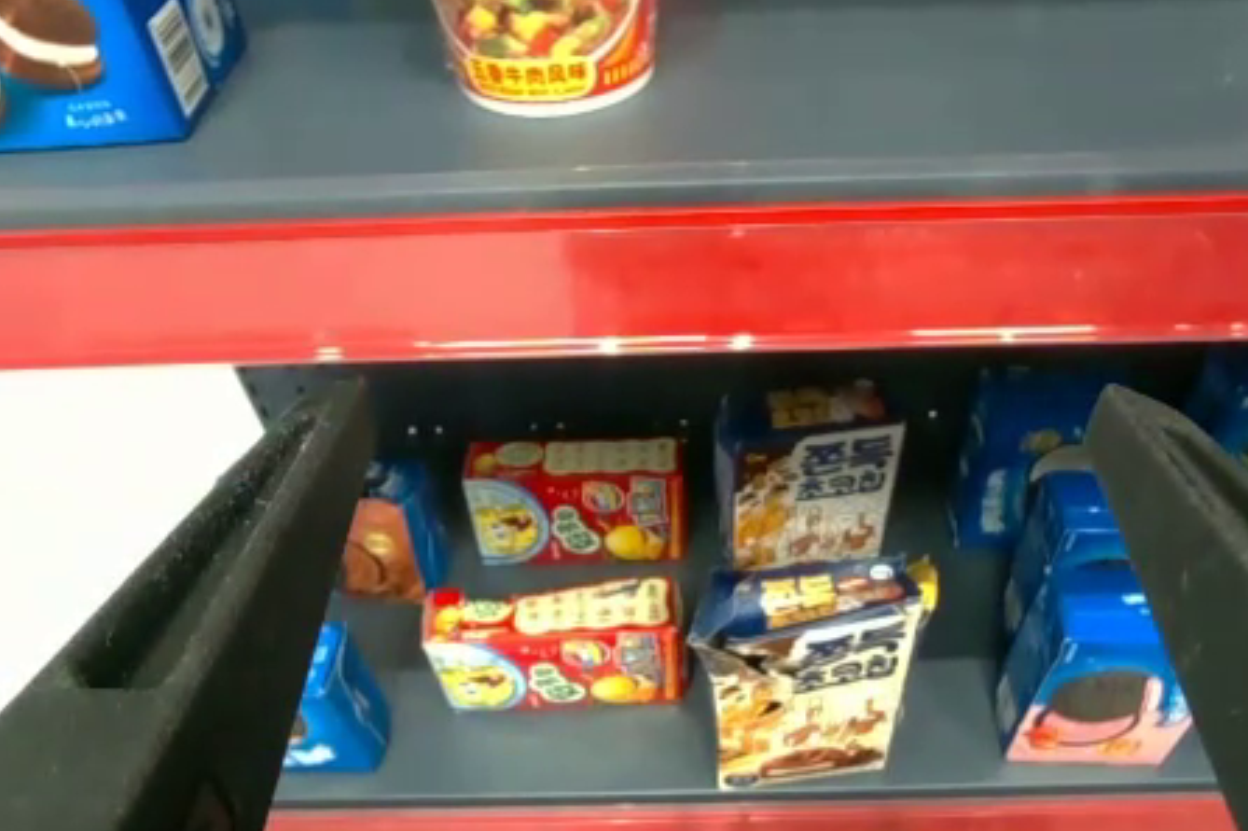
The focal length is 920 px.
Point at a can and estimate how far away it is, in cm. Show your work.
Position in the image: (544, 9)
Opposite edges: (446, 33), (653, 33)
Span in the image = 653 - 446 = 207 px
Physical span ≈ 6.4 cm
Distance = focal length * physical span / span in the image = 920 * 6.4 / 207 = 28.4 cm
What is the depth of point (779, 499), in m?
0.553
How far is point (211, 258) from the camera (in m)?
0.260
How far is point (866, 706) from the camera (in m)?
0.495
